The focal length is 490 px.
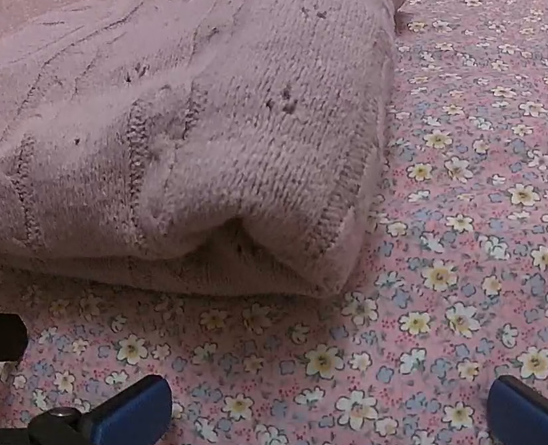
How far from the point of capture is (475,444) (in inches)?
5.07

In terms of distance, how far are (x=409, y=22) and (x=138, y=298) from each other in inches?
9.21

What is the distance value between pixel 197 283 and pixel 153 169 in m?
0.043

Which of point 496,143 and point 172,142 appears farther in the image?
point 496,143

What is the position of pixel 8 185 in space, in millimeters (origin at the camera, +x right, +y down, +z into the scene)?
(-106, -16, 177)

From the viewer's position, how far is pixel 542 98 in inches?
8.46

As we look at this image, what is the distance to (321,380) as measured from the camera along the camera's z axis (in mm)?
151

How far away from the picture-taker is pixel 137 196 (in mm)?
169

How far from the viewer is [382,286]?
0.167m

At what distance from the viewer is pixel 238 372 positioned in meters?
0.159

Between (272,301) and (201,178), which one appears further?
(272,301)

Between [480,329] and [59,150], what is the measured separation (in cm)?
16.5

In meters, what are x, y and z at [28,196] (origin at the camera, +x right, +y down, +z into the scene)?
(-0.096, -0.011, 0.176)

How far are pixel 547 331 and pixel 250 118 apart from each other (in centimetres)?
12.0

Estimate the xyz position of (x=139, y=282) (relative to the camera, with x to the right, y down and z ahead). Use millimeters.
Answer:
(-51, 22, 181)

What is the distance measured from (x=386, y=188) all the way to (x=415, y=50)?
0.114m

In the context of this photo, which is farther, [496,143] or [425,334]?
[496,143]

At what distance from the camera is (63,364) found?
0.172 m

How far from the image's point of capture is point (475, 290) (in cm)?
15.8

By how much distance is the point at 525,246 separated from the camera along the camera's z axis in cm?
16.2

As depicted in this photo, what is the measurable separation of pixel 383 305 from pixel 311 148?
58mm
